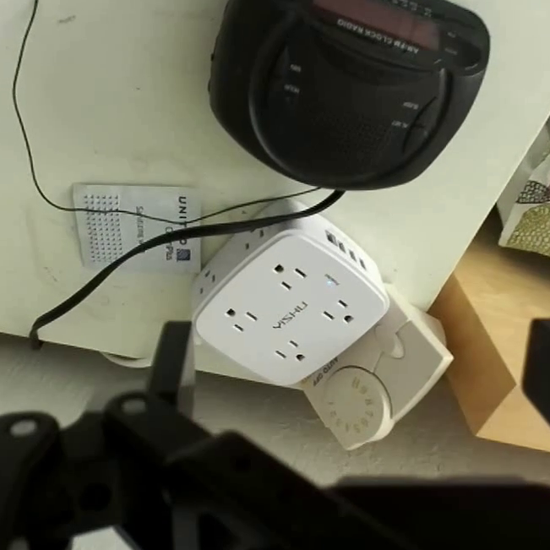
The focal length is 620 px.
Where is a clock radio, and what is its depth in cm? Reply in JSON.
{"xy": [348, 108], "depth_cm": 30.7}
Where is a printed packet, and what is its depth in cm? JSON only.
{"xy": [125, 230], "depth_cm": 39.7}
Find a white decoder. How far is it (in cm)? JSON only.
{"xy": [291, 307], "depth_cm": 39.1}
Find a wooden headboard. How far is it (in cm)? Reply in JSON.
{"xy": [504, 329], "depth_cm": 43.3}
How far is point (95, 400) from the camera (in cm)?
47.9
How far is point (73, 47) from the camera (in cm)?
33.5
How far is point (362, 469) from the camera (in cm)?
50.4
